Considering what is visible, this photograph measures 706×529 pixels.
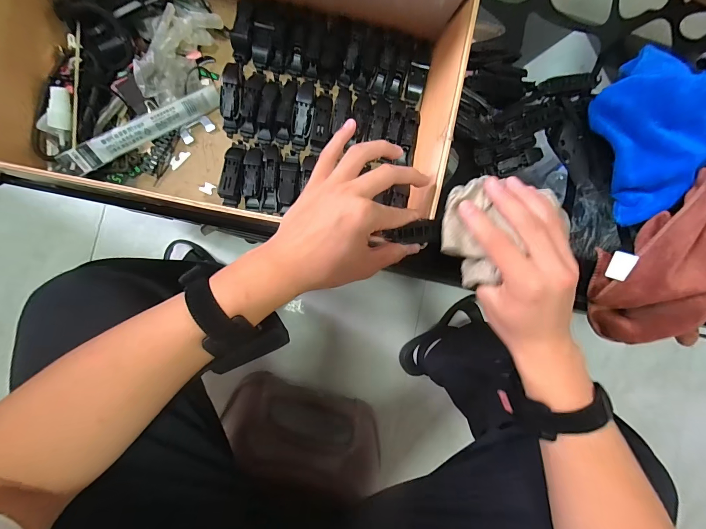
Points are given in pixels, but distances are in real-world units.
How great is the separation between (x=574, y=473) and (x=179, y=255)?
2.579 ft

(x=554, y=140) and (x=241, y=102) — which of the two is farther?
(x=554, y=140)

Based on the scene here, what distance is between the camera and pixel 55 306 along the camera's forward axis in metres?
0.291

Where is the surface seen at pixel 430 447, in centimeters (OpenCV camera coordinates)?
(20.2, 48.0, 84.8)

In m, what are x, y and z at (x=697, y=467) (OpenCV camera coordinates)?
(1.123, 0.661, 1.052)

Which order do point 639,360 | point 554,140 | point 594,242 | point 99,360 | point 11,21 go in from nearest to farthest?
1. point 99,360
2. point 11,21
3. point 554,140
4. point 594,242
5. point 639,360

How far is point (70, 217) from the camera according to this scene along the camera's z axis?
77.1 centimetres

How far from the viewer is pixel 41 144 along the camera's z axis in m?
0.337

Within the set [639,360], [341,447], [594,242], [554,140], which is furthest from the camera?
[639,360]

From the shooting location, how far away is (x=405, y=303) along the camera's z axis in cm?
83.4

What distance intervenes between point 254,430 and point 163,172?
47.7cm

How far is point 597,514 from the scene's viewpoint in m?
0.264

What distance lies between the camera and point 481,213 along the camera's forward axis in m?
0.270

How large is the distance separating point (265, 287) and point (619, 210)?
0.452 m

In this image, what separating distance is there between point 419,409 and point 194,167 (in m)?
0.770

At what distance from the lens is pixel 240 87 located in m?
0.374

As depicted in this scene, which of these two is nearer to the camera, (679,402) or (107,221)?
(107,221)

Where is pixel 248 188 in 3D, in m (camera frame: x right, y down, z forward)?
(-0.117, -0.085, 0.362)

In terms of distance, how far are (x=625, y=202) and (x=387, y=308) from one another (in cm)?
53.8

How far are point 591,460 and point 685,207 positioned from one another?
0.996ft

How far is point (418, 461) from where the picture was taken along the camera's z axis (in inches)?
32.99

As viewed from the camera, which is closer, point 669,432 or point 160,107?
point 160,107

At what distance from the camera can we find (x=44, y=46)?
334 mm
